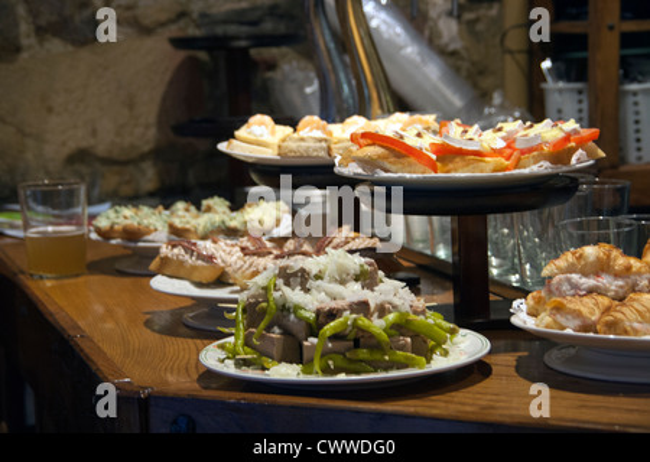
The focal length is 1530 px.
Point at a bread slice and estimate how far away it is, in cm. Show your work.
Pixel: (559, 155)
Edges: (519, 162), (600, 149)
Size in pixels = √((600 − 519)² + (162 − 149)²) = 82 px
Physical size ≈ 8.1 cm
Depth = focal length × physical size / size in pixels = 1530 × 8.1 / 82 = 151.1 cm
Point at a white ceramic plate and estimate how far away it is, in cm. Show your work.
Pixel: (457, 358)
Edges: (202, 364), (488, 350)
Size in pixels = √((488 − 202)² + (364 − 350)²) = 286 px
Physical size ≈ 26.3 cm
Depth = focal length × physical size / size in pixels = 1530 × 26.3 / 286 = 140.7 cm
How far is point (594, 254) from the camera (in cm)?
140.8
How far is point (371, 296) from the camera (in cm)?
139.4
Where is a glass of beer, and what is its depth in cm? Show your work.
Pixel: (54, 227)
Edges: (51, 181), (58, 276)
Size in pixels = √((58 − 51)² + (276 − 181)²) = 95 px
Physical size ≈ 12.9 cm
Depth = focal length × physical size / size in pixels = 1530 × 12.9 / 95 = 207.8 cm
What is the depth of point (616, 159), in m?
2.796
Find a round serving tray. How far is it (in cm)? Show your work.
Pixel: (478, 198)
Edges: (363, 201), (577, 189)
Size in pixels = √((577 − 363)² + (201 − 189)²) = 214 px
Physical size ≈ 21.1 cm
Depth = focal length × physical size / size in pixels = 1530 × 21.1 / 214 = 150.9 cm
